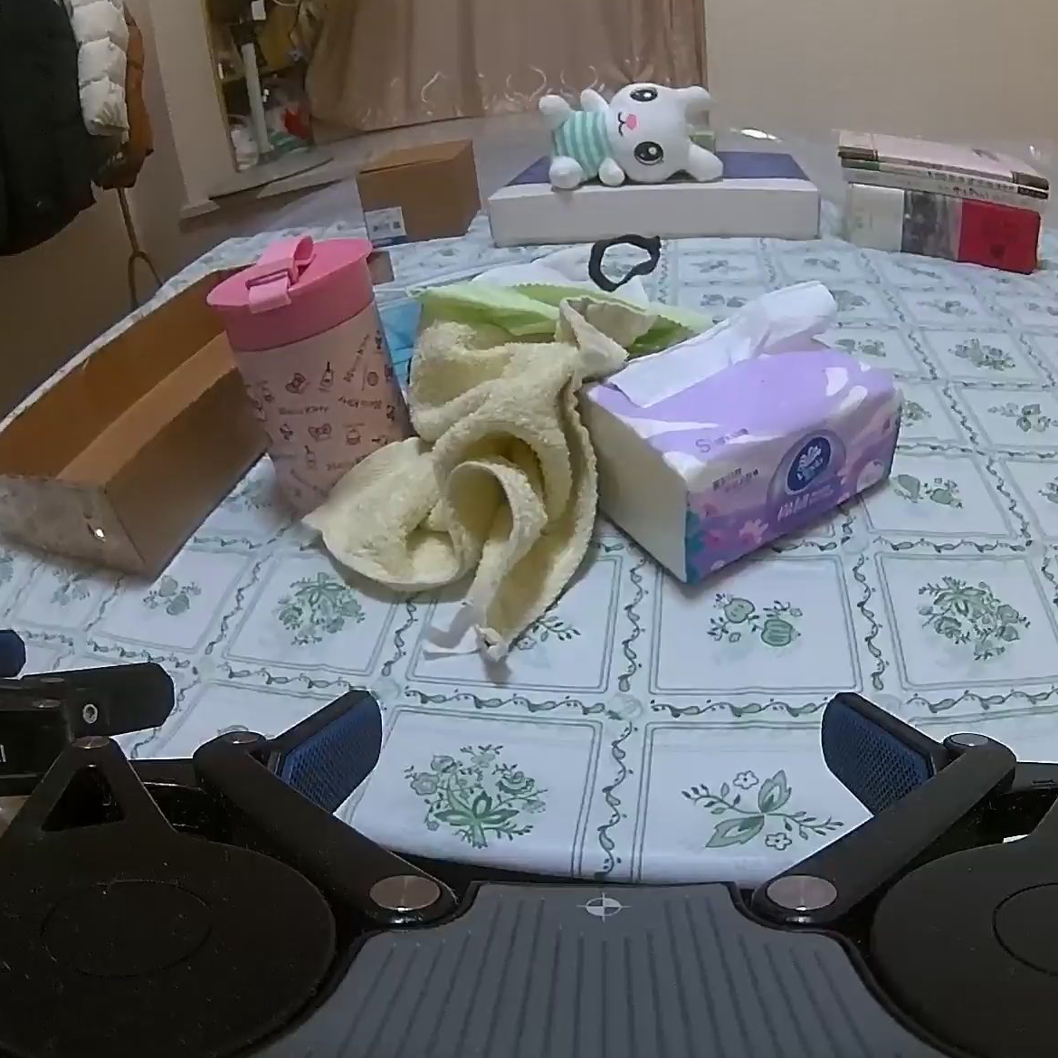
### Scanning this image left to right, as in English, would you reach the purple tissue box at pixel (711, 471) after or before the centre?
after

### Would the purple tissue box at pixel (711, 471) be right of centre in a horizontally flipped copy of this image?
no

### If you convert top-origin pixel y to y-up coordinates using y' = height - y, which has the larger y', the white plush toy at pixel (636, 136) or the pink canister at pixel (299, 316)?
the white plush toy

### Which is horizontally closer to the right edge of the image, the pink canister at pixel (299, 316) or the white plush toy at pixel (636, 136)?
the white plush toy

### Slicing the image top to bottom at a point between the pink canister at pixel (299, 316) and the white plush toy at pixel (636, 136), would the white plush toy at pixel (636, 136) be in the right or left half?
right

